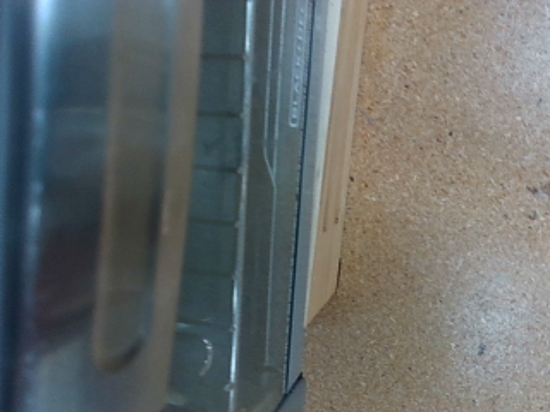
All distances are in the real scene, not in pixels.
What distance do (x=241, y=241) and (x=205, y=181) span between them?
0.024 meters

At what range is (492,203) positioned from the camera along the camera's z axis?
27.3 centimetres

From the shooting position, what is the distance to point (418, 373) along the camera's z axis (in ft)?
0.969

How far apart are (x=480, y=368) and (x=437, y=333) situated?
28 millimetres

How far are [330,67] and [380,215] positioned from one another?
9.8 cm

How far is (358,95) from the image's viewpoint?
28.7 centimetres

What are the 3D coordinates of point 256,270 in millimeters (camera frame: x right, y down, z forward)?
(-10, 25, 197)

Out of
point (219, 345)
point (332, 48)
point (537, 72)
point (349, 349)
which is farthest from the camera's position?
point (349, 349)

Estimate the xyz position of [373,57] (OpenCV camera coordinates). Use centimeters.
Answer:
(4.8, -7.9, 28.3)

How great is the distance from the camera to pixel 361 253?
29.7cm

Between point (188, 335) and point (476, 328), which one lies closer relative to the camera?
point (188, 335)

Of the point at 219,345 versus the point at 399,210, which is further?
the point at 399,210

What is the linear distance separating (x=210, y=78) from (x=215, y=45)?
1.0 centimetres

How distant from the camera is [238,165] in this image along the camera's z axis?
173 millimetres

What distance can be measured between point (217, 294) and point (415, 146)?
0.492 ft

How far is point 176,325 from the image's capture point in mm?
185

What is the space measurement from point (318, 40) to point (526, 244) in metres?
0.150

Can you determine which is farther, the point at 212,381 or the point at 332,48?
the point at 332,48

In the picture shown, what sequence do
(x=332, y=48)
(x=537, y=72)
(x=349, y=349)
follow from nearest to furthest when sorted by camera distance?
1. (x=332, y=48)
2. (x=537, y=72)
3. (x=349, y=349)

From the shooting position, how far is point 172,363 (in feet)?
0.618

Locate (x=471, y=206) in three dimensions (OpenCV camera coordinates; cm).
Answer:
(9.8, 0.1, 27.6)

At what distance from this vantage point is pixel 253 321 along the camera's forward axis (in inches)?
7.81

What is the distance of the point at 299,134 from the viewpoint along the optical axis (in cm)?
22.0
